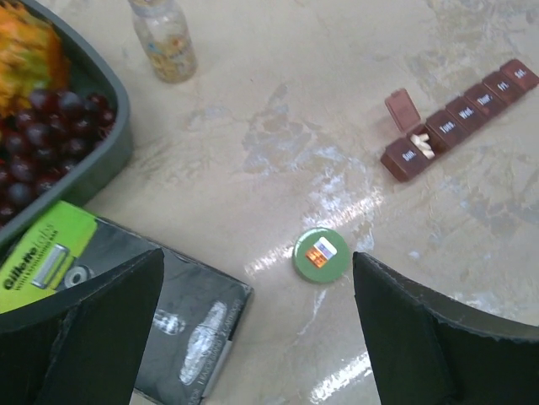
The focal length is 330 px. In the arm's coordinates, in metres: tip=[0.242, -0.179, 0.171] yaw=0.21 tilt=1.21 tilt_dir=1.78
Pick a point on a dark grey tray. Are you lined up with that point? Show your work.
Dark grey tray: pixel (93, 75)
Going straight down, the gripper lands at: (265, 295)
Offset right in the picture ≈ -0.179 m
Offset up in the picture ≈ 0.216 m
Picture right, in the arm's axes = (cos(yaw), sin(yaw)) = (cos(0.21), sin(0.21)) = (0.978, 0.208)
Picture up, in the arm's axes = (-sin(yaw), cos(yaw)) = (-0.208, 0.978)
Move = offset right × picture right + offset up × picture up = -0.179 × (0.978, 0.208) + 0.216 × (-0.208, 0.978) = (-0.220, 0.174) m
New position = tip + move = (0.242, -0.179) + (-0.220, 0.174) = (0.022, -0.005) m
Length of the move = √((-0.220)² + 0.174²) = 0.280 m
Lined up (within 0.02 m)? 0.280 ≥ 0.02, so no
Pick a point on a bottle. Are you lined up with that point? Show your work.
Bottle: pixel (160, 23)
Going straight down, the gripper lands at: (265, 295)
Offset right in the picture ≈ -0.098 m
Offset up in the picture ≈ 0.237 m
Picture right, in the arm's axes = (cos(yaw), sin(yaw)) = (cos(0.21), sin(0.21)) = (0.978, 0.208)
Picture up, in the arm's axes = (-sin(yaw), cos(yaw)) = (-0.208, 0.978)
Move = offset right × picture right + offset up × picture up = -0.098 × (0.978, 0.208) + 0.237 × (-0.208, 0.978) = (-0.145, 0.211) m
New position = tip + move = (0.242, -0.179) + (-0.145, 0.211) = (0.097, 0.032) m
Length of the move = √((-0.145)² + 0.211²) = 0.256 m
Lined up (within 0.02 m)? 0.256 ≥ 0.02, so no
